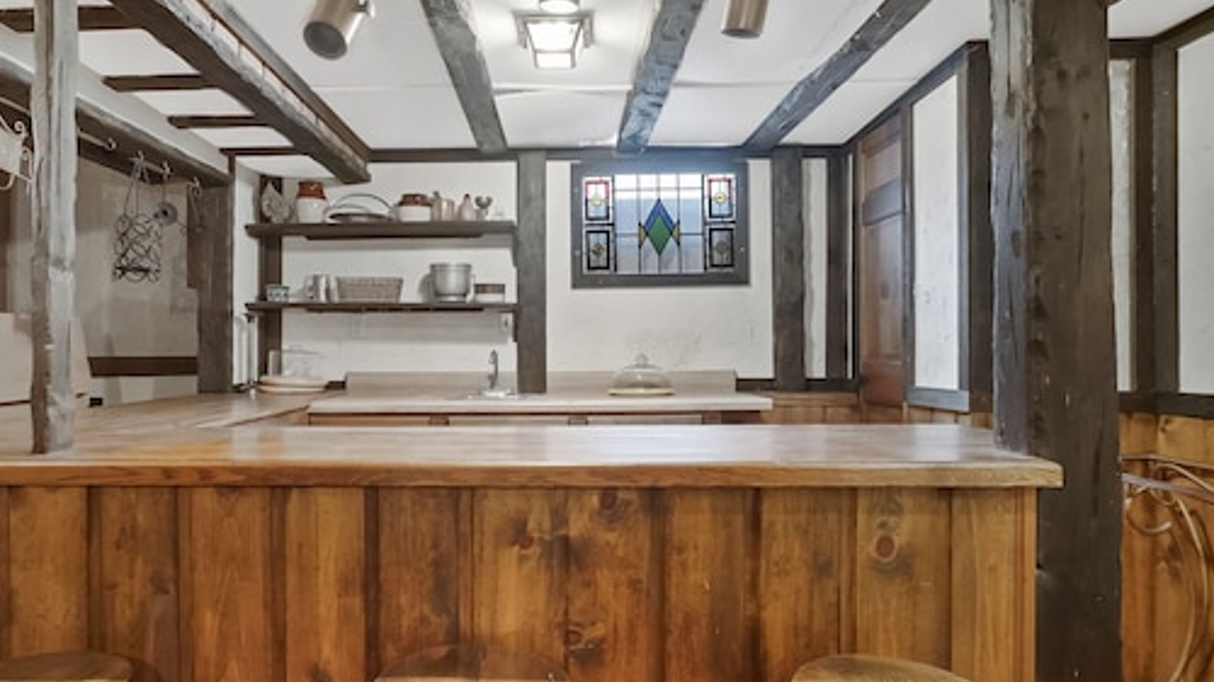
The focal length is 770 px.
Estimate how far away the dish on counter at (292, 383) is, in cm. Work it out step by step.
Edge pixels: (257, 383), (327, 386)
Physical size ≈ 37.8 cm
Apparent size = √((327 − 257)² + (386 − 383)²) = 70 px
Depth = focal length × physical size ÷ apparent size = 770 × 37.8 ÷ 70 = 415.8 cm
